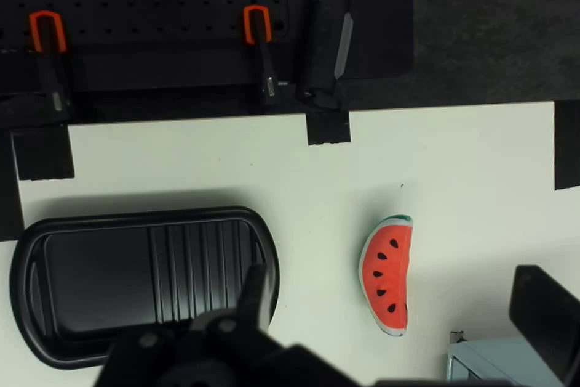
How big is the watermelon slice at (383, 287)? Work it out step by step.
True size ≈ 12.6 cm
Opposite edges: (381, 329), (387, 217)
Apparent size = √((387 - 381)² + (329 - 217)²) = 112 px
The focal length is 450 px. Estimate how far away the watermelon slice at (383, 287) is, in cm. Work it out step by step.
Distance = focal length · true size / apparent size = 450 · 12.6 / 112 = 50.6 cm
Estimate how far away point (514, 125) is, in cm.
55.5
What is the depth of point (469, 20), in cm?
126.5
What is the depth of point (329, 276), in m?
0.53
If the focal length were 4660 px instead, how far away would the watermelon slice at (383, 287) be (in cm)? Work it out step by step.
Distance = focal length · true size / apparent size = 4660 · 12.6 / 112 = 524.2 cm
